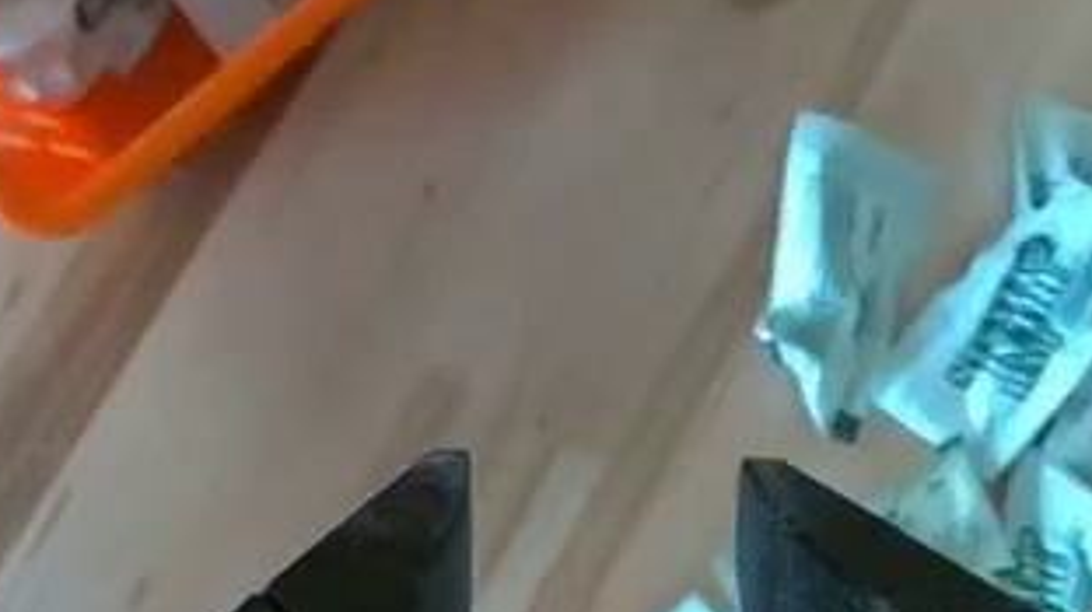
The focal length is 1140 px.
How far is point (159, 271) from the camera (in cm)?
21.0
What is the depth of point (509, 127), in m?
0.221
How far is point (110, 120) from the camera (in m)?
0.203
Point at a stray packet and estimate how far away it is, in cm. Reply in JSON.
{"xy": [852, 183], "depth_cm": 22.4}
